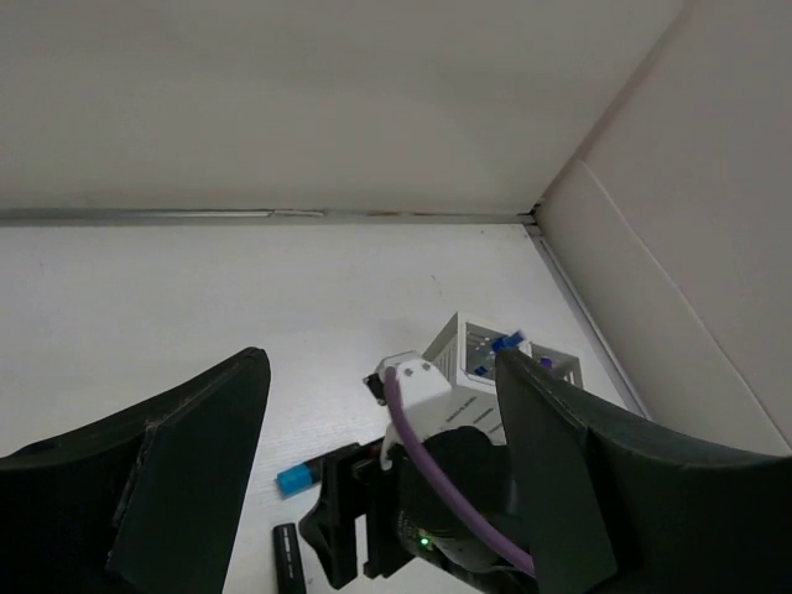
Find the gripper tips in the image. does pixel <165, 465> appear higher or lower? Lower
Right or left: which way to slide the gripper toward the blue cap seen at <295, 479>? Left
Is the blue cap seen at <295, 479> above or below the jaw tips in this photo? Below
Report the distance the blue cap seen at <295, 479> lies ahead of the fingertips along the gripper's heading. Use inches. 4 inches
